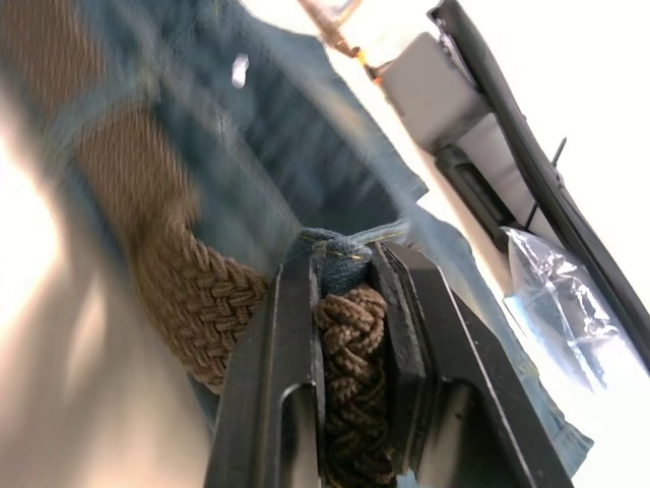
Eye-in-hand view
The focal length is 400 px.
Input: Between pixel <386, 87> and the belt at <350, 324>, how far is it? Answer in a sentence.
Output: The distance is about 813mm.
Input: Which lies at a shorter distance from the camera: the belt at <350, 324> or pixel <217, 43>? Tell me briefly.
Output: Closer: the belt at <350, 324>
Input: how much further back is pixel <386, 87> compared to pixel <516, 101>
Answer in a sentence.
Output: I'd say 106mm.
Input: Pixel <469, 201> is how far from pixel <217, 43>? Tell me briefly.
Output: About 594mm, straight-line.
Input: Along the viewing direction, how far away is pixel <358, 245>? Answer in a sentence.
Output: That's 85mm.
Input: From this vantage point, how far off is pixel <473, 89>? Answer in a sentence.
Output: It's 714mm away.
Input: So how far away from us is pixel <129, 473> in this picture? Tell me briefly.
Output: Roughly 110mm from the viewpoint.
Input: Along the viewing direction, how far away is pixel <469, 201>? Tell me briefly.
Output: Roughly 706mm.
